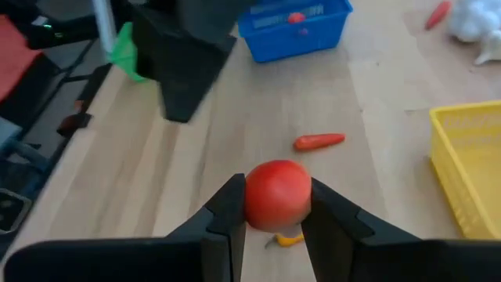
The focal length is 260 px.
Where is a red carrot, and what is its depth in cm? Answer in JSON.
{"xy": [308, 142], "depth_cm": 27.8}
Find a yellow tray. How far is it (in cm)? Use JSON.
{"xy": [466, 124], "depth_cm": 22.0}
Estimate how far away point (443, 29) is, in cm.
34.8
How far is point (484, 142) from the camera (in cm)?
23.3
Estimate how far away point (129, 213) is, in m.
0.288
